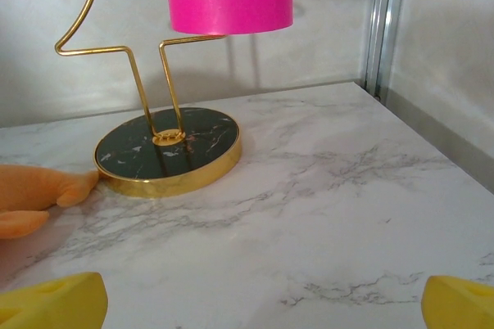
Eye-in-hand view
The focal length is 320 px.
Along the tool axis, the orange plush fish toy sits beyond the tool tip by 6.5 inches.
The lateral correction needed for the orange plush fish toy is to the left.
